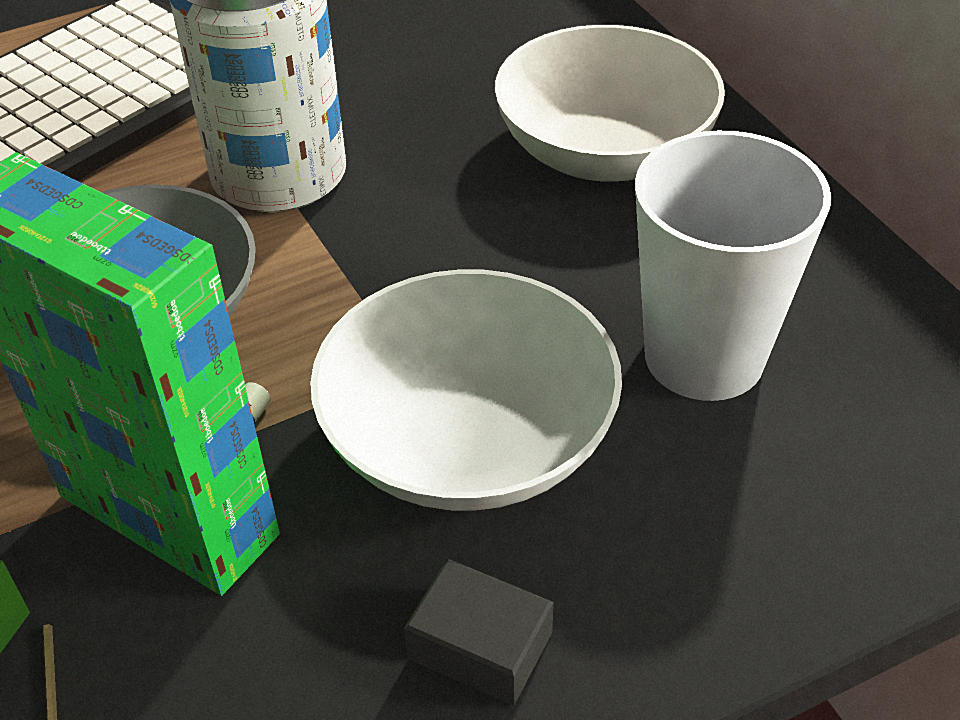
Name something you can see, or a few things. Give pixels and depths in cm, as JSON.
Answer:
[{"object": "box", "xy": [130, 373], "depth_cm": 41.8}, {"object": "block", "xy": [479, 631], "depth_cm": 46.5}]

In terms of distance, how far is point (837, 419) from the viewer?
22.38 inches

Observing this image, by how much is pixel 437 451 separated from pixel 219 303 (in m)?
0.160

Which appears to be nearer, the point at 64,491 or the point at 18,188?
the point at 18,188

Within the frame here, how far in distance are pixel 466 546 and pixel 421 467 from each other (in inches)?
1.77

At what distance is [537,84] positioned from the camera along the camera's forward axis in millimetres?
727

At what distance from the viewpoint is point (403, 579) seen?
51.2cm

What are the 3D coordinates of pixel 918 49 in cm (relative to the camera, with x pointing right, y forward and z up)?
(26.7, 74.2, 18.9)

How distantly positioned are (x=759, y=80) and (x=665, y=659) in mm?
549

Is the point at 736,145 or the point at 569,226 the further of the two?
the point at 569,226

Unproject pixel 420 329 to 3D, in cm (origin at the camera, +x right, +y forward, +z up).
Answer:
(-2.9, 58.7, 1.5)

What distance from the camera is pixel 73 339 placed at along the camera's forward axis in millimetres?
428

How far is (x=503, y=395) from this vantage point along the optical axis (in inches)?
22.72

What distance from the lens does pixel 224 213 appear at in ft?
2.043

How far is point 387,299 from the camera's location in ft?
1.887

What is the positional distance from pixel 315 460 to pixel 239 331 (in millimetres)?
96

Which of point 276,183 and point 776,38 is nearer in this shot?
point 276,183

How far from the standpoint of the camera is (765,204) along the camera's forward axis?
0.562 meters
